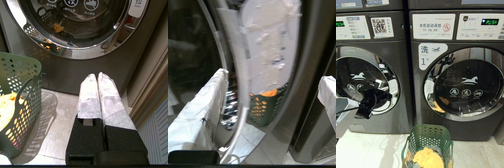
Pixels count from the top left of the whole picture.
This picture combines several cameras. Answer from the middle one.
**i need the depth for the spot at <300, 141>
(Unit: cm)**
38.9 centimeters.

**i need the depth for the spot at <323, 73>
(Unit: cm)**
22.1 centimeters.

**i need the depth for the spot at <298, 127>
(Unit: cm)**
33.4 centimeters.

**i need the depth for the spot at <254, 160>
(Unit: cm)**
32.8 centimeters.

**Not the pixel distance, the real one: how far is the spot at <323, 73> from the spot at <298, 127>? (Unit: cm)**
16.0 centimeters.

